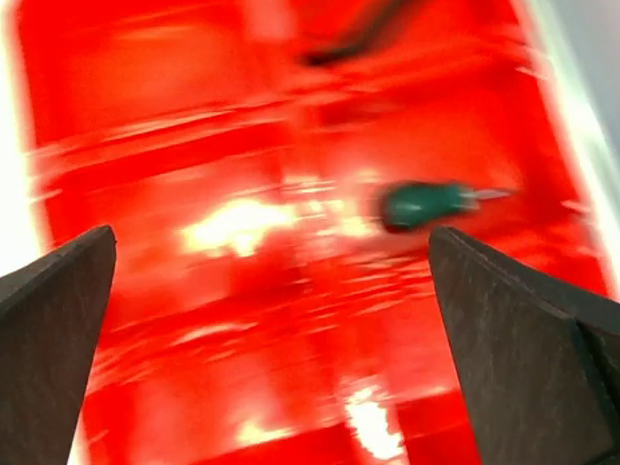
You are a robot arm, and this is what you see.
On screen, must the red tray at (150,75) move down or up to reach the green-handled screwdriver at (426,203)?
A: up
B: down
B
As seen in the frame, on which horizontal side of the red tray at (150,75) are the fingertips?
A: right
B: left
A
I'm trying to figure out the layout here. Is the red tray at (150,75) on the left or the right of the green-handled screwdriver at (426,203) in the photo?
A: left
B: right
A
